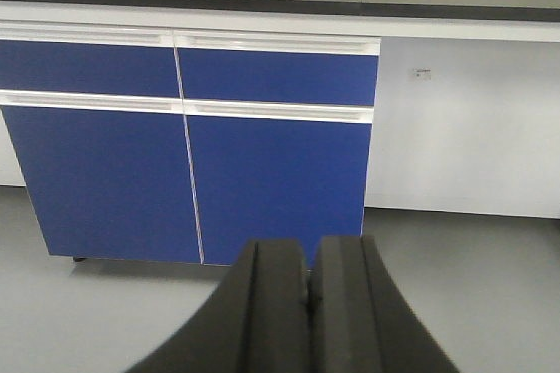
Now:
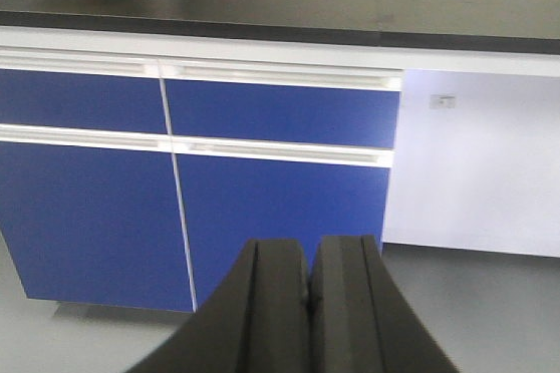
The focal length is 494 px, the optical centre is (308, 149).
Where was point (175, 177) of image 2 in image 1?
[185, 137]
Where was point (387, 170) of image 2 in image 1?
[369, 126]
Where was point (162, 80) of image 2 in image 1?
[175, 49]
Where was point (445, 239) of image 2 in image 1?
[425, 202]
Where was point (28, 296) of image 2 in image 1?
[51, 252]
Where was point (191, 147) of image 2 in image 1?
[199, 109]
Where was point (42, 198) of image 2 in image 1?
[66, 158]
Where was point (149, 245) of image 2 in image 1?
[161, 200]
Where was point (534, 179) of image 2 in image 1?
[502, 145]
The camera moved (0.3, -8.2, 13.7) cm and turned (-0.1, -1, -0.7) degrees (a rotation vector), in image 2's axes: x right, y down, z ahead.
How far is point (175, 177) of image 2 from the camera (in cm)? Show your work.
Match in image 1: (185, 137)
Lens distortion: small
Corrected for the turn = (185, 137) rotated by (0.1, 1, 0.7) degrees = (194, 135)
Disparity in y = 135 - 177 = -42 px
Pixels from centre = 135 - 149 = -14 px
Depth = (focal length * move down - pixels from centre * move ahead) / disparity = (494 * (-8.2) - (-14) * 13.7) / (-42) = (-4050.8 - (-191.8)) / (-42) = -3859 / (-42) = 91.9 cm
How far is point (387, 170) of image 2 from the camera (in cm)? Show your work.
Match in image 1: (369, 126)
Lens distortion: small
Corrected for the turn = (369, 126) rotated by (0.1, 1, 0.7) degrees = (378, 126)
Disparity in y = 126 - 170 = -44 px
Pixels from centre = 126 - 149 = -23 px
Depth = (focal length * move down - pixels from centre * move ahead) / disparity = (494 * (-8.2) - (-23) * 13.7) / (-44) = (-4050.8 - (-315.1)) / (-44) = -3735.7 / (-44) = 84.9 cm
